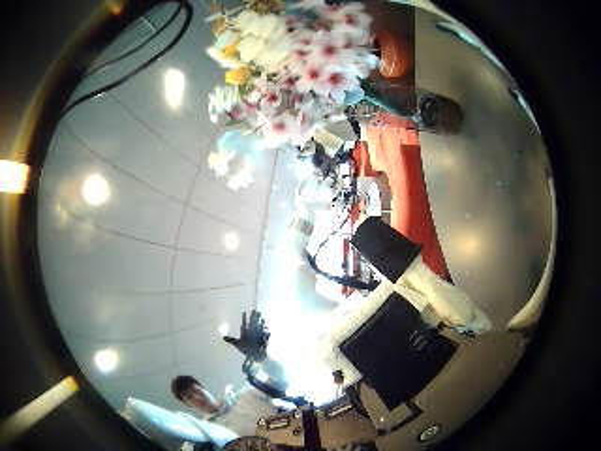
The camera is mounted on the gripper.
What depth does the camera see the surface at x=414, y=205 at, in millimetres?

750 mm

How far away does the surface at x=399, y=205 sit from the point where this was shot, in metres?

0.897 m

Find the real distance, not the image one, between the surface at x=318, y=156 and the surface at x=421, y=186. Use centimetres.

85.2 cm

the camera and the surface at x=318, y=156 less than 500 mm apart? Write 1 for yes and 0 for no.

1

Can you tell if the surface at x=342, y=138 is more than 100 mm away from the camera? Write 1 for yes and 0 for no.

1

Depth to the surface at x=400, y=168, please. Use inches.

32.0 in

